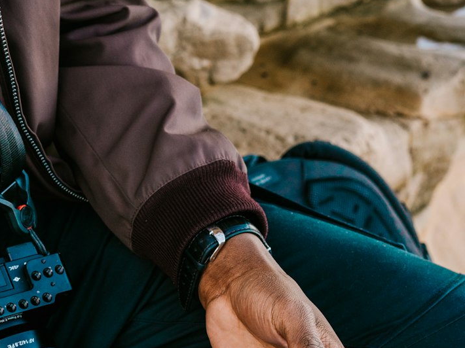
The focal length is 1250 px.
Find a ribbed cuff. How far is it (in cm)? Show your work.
Position in the image: (191, 212)
Endpoints: (133, 248), (245, 178)
Apparent size = √((245 − 133)² + (248 − 178)²) = 132 px
Physical size ≈ 9.4 cm
Depth = focal length × physical size / apparent size = 1250 × 9.4 / 132 = 89.0 cm
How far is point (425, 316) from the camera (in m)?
0.843
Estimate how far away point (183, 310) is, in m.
0.895
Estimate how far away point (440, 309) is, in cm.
84.5
